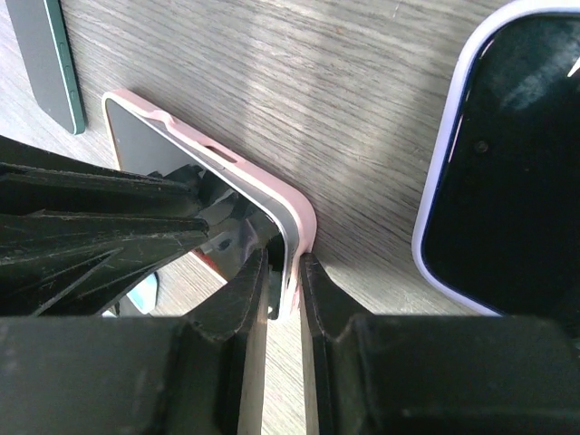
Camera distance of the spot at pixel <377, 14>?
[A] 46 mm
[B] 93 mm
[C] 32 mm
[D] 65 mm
[B]
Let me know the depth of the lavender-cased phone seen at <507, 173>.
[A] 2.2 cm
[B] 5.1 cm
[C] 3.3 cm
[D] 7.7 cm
[D]
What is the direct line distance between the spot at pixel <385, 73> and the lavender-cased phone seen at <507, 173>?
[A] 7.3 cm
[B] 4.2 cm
[B]
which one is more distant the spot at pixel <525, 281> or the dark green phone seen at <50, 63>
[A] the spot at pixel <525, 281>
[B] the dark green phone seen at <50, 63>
[B]
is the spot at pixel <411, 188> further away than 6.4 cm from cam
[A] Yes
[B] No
[A]
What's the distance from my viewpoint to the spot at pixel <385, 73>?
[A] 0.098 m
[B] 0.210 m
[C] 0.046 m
[A]
